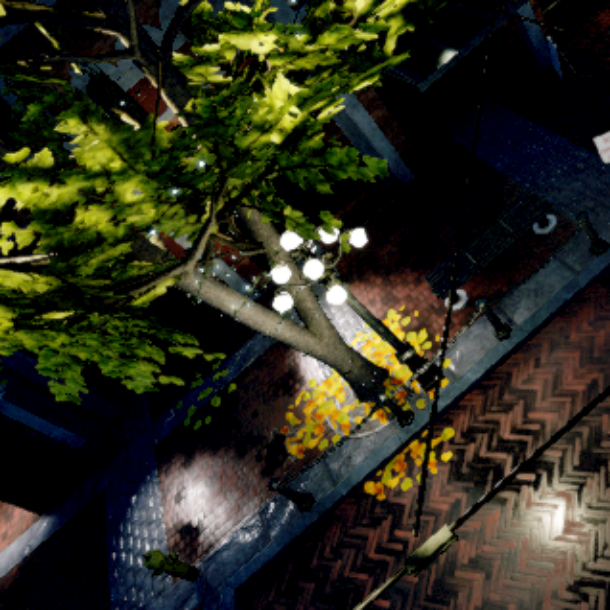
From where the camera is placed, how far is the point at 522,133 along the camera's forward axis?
11581 millimetres

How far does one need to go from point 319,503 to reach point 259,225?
4.38m

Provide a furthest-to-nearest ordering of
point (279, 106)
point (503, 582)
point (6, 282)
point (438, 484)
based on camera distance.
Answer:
point (438, 484)
point (503, 582)
point (6, 282)
point (279, 106)

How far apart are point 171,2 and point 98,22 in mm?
4273

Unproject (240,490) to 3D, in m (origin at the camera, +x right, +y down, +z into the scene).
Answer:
(-0.98, 3.06, 11.06)

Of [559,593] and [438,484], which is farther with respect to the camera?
[438,484]

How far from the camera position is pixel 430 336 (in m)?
10.2

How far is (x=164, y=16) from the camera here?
35.0ft

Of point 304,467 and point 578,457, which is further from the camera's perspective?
point 304,467

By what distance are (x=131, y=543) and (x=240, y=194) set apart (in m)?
8.19

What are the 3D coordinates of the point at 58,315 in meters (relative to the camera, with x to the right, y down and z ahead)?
(-2.53, 0.06, 7.11)

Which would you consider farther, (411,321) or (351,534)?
(411,321)

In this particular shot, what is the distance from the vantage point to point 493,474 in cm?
828

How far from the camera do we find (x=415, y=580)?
8.24 metres

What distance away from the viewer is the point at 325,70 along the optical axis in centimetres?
567

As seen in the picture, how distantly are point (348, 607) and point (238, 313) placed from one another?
420 cm

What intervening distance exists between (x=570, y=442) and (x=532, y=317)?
2.04 metres

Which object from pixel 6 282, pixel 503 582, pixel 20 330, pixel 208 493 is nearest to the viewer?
pixel 20 330

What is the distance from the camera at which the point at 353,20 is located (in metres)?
5.74

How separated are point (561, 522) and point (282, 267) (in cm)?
463

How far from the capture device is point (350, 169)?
511 centimetres

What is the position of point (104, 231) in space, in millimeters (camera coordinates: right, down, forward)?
(-1871, -747, 6317)

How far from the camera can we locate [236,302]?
8.47 m
